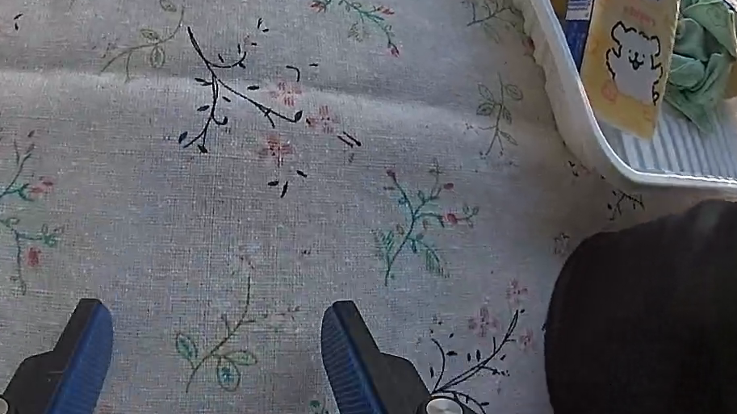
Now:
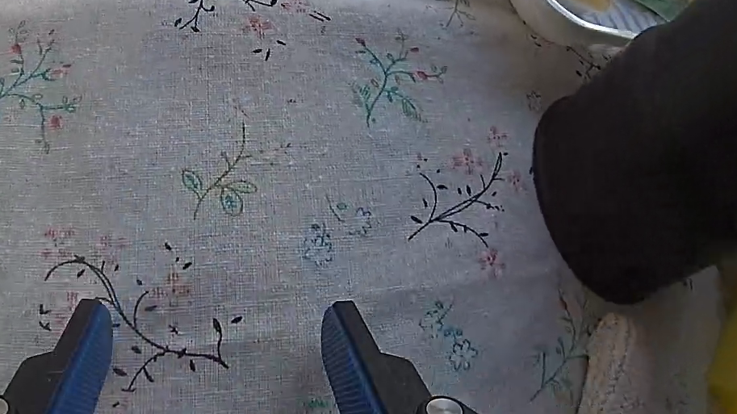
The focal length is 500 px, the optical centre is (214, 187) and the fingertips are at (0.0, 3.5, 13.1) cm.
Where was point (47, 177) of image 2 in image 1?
[24, 324]
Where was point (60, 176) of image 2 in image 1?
[38, 325]
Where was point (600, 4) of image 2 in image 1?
[646, 129]
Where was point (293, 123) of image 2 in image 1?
[304, 281]
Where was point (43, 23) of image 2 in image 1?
[22, 119]
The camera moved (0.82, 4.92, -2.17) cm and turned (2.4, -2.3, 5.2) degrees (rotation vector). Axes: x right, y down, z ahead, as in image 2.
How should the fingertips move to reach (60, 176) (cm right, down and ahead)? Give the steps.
In image 1: (38, 325)
Lens distortion: noticeable, but triangulation still works here
Corrected for the turn = (38, 325) rotated by (-2.4, 2.3, -5.2) degrees = (72, 360)
Disparity in y = 360 - 176 = 184 px
Pixels from centre = 360 - 187 = 173 px
Depth = (focal length * move down - pixels from centre * move ahead) / disparity = (500 * 4.92 - 173 * (-2.17)) / 184 = (2460 - (-375.41)) / 184 = 2835.41 / 184 = 15.4 cm
Right of the camera: about -4.9 cm
Down from the camera: about -0.4 cm
From the fingertips = (right, down, depth) - fingertips = (-4.9, -0.4, 15.4) - (0.0, 3.5, 13.1) = (-4.9, -3.9, 2.3) cm
If I closed now, would that point be between the fingertips? no
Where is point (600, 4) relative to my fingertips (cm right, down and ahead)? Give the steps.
In image 1: (646, 129)
Lens distortion: too large to triangulate
Estimated depth: about 16.1 cm
Right of the camera: about 17.2 cm
Down from the camera: about -8.1 cm
From the fingertips = (right, down, depth) - fingertips = (17.2, -8.1, 16.1) - (0.0, 3.5, 13.1) = (17.2, -11.6, 3.0) cm
If I closed now, would that point be between the fingertips? no
